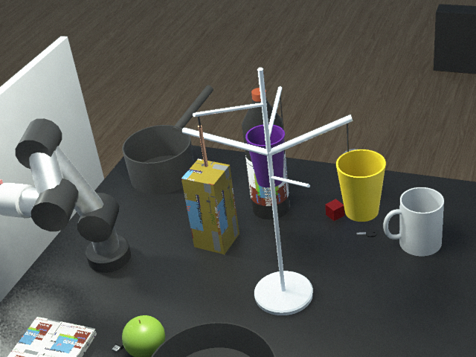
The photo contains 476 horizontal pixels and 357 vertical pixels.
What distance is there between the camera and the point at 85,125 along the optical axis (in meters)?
2.165

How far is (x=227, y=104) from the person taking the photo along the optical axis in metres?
3.873

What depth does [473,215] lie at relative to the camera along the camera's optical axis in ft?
5.654

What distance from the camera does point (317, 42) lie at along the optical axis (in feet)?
14.134

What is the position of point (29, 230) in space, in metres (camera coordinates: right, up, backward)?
(-0.530, -0.131, -1.989)

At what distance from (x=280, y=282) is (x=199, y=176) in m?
0.276

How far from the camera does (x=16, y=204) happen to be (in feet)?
5.025

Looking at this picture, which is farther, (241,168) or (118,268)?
(241,168)

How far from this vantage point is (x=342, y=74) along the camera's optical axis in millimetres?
3995

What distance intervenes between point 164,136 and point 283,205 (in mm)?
408

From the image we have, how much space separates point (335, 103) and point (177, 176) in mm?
2004

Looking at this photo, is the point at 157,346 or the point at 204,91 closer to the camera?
the point at 157,346

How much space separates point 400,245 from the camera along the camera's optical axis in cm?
166.6

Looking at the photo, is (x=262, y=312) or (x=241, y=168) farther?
(x=241, y=168)

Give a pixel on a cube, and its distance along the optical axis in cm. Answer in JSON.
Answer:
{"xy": [335, 210], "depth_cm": 174.3}

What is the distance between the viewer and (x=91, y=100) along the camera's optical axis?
405.6 centimetres

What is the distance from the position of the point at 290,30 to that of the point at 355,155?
3.163 metres

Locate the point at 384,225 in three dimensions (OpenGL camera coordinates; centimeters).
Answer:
(30.5, -9.8, -162.6)
